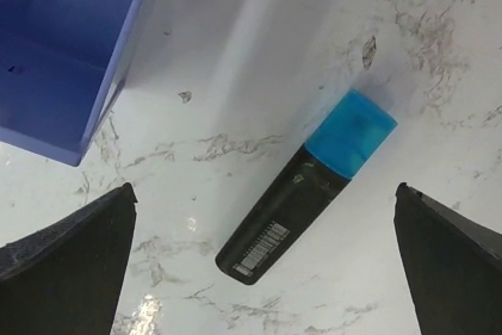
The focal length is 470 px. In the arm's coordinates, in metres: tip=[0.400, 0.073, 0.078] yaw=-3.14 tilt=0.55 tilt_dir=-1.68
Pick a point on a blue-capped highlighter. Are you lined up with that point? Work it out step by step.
Blue-capped highlighter: pixel (358, 126)
Spot straight below the gripper: (254, 136)
Offset right in the image ~ 0.043 m
Offset up in the image ~ 0.009 m
Image right, in the arm's axes = (cos(yaw), sin(yaw)) = (cos(-3.14), sin(-3.14)) = (-1.000, -0.002)
Image up, in the arm's axes = (-sin(yaw), cos(yaw)) = (0.002, -1.000)
Move = offset right * image right + offset up * image up = 0.043 * (-1.000, -0.002) + 0.009 * (0.002, -1.000) = (-0.043, -0.009) m
Target = tip + move = (0.400, 0.073) + (-0.043, -0.009) = (0.357, 0.064) m
Distance to move = sqrt((-0.043)**2 + (-0.009)**2) = 0.044 m
Lined up (within 0.02 m)? 0.044 >= 0.02, so no
